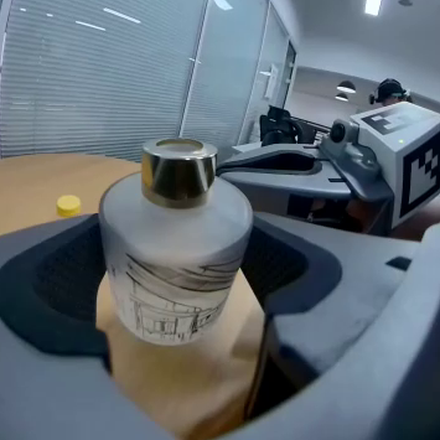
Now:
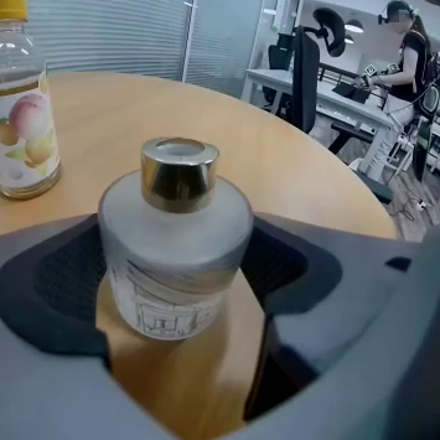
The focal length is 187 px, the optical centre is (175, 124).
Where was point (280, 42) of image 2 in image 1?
[271, 114]
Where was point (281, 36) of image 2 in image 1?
[272, 108]
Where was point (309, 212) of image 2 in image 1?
hidden
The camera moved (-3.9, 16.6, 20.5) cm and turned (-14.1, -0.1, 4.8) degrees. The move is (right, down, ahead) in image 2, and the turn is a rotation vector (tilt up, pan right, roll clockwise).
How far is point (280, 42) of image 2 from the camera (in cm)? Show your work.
Match in image 1: (271, 114)
Lens distortion: too large to triangulate
Depth by eye ≈ 182.4 cm
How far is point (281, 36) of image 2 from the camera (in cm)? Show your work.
Match in image 1: (272, 108)
Lens distortion: too large to triangulate
Depth by eye ≈ 179.8 cm
